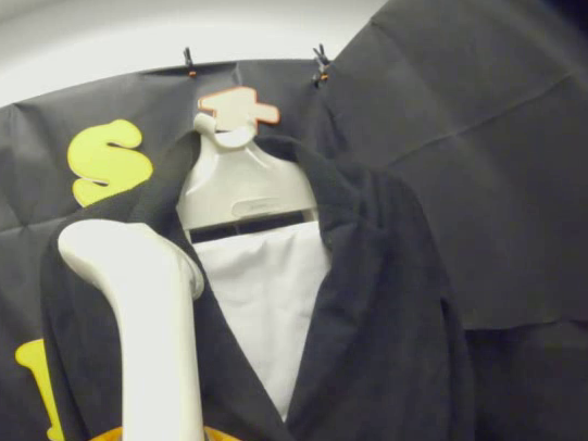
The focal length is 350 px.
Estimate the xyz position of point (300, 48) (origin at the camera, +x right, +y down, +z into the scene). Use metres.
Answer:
(0.084, -0.667, 1.049)

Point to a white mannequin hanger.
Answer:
(240, 179)

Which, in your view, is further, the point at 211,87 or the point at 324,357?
the point at 211,87

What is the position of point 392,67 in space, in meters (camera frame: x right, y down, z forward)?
(0.257, -0.398, 0.695)

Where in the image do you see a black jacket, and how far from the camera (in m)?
[379, 326], 0.315 m

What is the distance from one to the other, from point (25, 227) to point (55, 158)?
0.20 metres

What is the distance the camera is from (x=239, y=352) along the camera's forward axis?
0.24 m

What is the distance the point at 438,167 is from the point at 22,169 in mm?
894

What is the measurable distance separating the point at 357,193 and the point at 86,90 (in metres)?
0.78

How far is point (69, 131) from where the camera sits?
69.3cm

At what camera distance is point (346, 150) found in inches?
36.78

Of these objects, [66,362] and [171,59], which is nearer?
[66,362]

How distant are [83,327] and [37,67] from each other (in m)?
0.94

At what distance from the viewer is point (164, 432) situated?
0.09 meters

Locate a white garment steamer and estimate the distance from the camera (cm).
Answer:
(152, 370), 10.8 cm

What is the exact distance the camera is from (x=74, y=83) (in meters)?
0.74

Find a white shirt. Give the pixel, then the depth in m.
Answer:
(269, 311), 0.290 m

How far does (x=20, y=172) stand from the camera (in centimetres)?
61.7

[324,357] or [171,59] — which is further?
[171,59]

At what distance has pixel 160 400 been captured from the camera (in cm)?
10.0

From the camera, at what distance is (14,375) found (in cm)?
50.6
